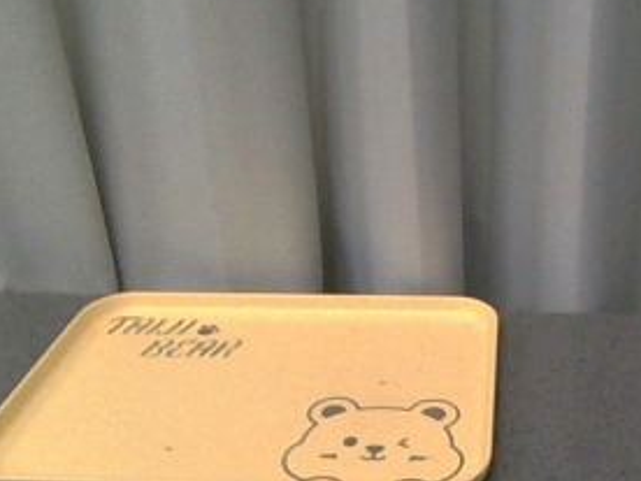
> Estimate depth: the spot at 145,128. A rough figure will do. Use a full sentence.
The camera sees the spot at 145,128 at a depth of 71 centimetres.
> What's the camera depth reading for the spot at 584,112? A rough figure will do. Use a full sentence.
The spot at 584,112 lies at roughly 62 centimetres from the camera.
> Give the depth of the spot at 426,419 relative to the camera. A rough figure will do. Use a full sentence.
The distance from the camera to the spot at 426,419 is 57 centimetres.
